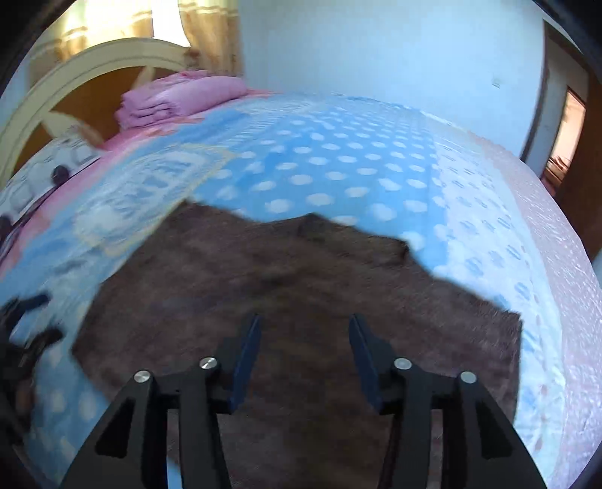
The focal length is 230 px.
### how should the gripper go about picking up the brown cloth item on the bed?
pinch just the brown fabric by an edge and lift it slowly, so the bedsheet underneath doesn't get caught too.

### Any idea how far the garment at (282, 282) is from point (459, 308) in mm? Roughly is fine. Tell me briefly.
From the garment at (282, 282) to point (459, 308) it is 164 mm.

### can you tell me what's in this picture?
a dark brown garment is spread out on a bed with a blue and white patterned sheet, with black gripper fingers in front and a headboard, pillow and folded pink cloth behind.

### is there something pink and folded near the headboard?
yes, a folded pink blanket or cloth is lying near the headboard.

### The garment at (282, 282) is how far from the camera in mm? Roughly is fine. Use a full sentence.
The distance from the camera to the garment at (282, 282) comes out to 201 mm.

